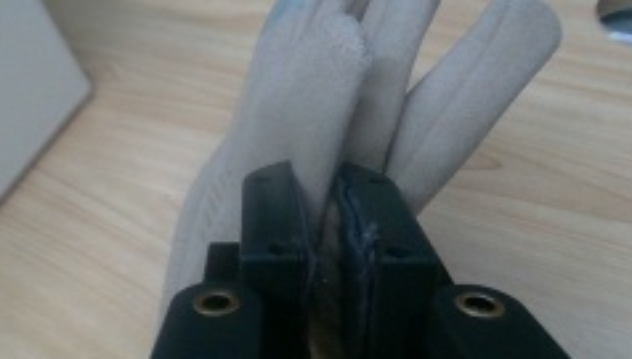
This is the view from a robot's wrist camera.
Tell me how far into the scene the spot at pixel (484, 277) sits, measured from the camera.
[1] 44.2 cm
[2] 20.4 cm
[2] 20.4 cm
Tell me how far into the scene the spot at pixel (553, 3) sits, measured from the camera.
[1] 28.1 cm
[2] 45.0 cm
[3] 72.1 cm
[1] 28.1 cm
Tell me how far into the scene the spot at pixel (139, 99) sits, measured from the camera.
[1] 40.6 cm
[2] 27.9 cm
[2] 27.9 cm
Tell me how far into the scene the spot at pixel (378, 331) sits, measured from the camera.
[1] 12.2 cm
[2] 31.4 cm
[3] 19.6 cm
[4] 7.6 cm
[4] 7.6 cm
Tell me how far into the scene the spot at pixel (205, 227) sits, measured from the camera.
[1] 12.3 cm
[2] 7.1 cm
[1] 12.3 cm
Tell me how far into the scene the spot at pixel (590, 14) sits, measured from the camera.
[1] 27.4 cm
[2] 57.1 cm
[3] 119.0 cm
[1] 27.4 cm
